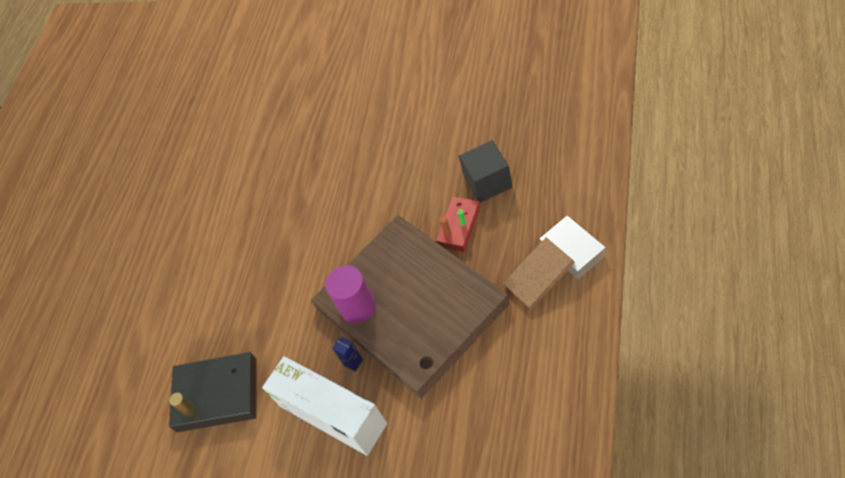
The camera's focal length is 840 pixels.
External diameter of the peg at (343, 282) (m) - 0.047 m
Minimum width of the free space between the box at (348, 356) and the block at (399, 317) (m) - 0.010 m
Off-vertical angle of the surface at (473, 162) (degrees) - 90 deg
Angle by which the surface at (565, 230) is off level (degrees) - 0 deg
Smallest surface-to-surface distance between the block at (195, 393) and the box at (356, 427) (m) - 0.032 m
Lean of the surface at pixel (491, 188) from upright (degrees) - 0 deg
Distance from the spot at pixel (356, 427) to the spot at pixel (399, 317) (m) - 0.167 m
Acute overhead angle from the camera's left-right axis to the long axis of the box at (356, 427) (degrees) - 31 deg
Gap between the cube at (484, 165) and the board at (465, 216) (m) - 0.006 m
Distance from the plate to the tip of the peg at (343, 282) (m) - 0.068 m
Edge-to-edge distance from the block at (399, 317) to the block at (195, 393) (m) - 0.101 m
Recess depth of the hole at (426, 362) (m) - 0.012 m
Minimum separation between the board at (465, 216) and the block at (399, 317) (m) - 0.005 m
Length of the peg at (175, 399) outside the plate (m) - 0.040 m
